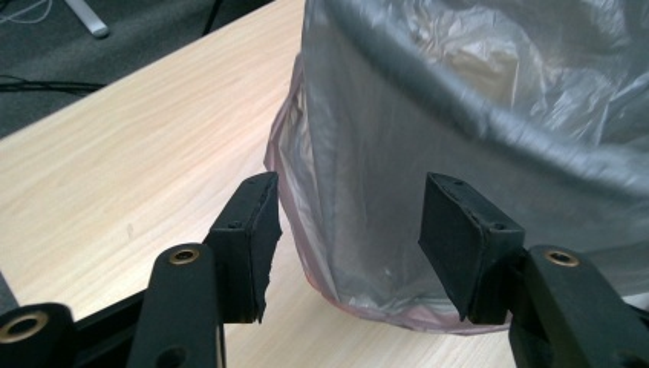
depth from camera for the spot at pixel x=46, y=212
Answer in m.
It's about 0.362 metres away.
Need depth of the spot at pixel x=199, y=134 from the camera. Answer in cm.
About 42.6 centimetres.
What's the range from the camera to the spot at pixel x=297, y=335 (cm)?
31.1 centimetres or so.
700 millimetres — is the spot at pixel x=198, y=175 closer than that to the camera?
Yes
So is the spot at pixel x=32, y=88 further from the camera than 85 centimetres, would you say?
Yes
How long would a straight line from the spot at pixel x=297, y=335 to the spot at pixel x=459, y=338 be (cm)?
roughly 15.4 centimetres
